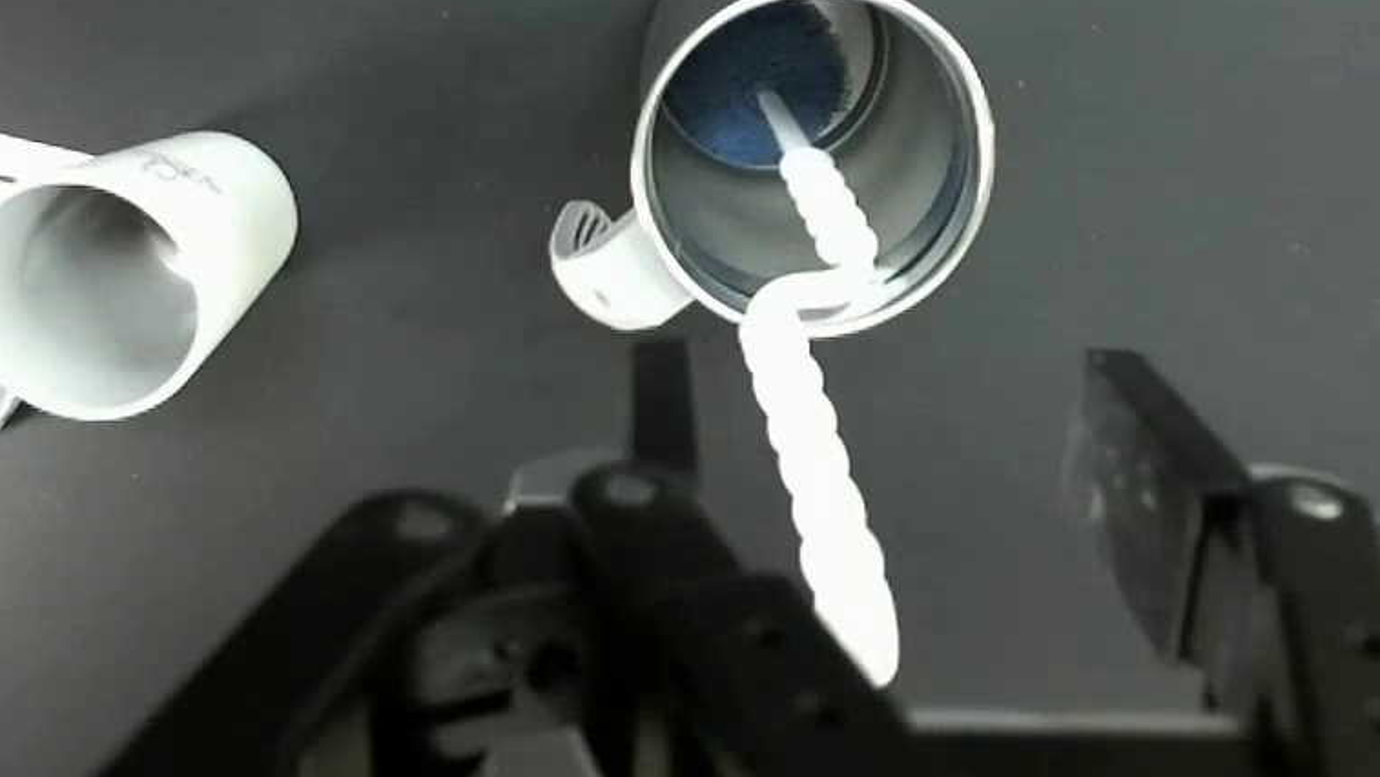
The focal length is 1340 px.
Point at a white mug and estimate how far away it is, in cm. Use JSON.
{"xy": [124, 245], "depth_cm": 54.1}
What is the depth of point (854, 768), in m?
0.08
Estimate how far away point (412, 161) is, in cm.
55.1
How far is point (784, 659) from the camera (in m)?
0.09
